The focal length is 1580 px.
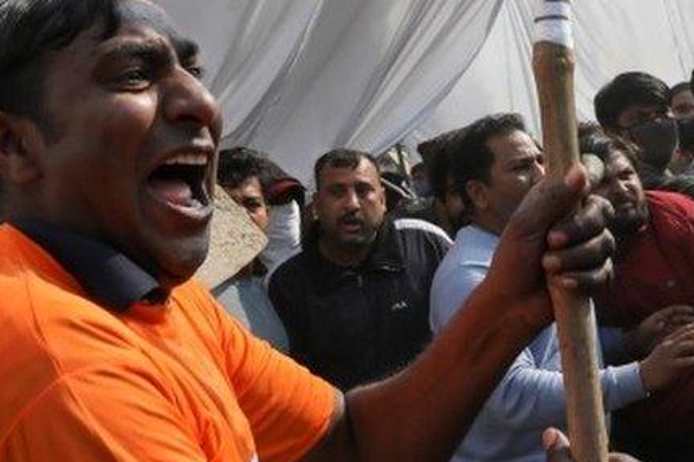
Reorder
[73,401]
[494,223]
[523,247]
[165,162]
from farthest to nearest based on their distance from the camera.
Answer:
1. [494,223]
2. [523,247]
3. [165,162]
4. [73,401]

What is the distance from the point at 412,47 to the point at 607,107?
121cm

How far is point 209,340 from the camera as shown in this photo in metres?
1.93

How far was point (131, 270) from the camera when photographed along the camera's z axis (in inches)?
64.0

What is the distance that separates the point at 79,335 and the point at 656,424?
3029 mm

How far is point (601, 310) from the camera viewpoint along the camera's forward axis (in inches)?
172

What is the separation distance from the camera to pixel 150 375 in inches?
58.0

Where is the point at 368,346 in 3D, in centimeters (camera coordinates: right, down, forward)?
(7, 34, 470)

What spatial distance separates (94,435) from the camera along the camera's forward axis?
1.36 metres

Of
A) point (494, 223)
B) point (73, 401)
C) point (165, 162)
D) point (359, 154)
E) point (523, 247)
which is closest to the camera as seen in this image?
point (73, 401)

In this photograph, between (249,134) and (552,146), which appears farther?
(249,134)

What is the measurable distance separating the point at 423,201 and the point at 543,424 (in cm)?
308

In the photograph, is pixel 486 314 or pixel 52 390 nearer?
pixel 52 390

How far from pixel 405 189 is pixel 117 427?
6870mm

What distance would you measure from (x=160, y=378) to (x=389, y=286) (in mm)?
3318

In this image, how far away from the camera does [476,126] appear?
14.2 ft

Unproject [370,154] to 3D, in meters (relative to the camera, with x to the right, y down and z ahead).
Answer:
(0.08, -0.26, 5.31)

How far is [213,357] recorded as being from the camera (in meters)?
1.91

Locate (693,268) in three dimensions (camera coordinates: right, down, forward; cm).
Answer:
(95, 10, 428)

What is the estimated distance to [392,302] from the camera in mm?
4755

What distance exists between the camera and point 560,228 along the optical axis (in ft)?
6.56

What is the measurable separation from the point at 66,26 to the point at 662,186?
3528mm

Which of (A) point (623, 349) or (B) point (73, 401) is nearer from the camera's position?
(B) point (73, 401)
